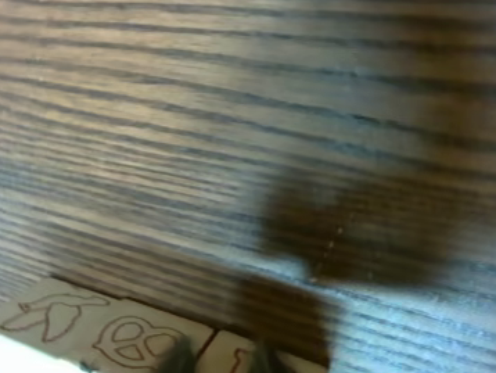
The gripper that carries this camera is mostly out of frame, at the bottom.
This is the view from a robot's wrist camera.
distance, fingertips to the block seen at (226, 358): 1.9 centimetres
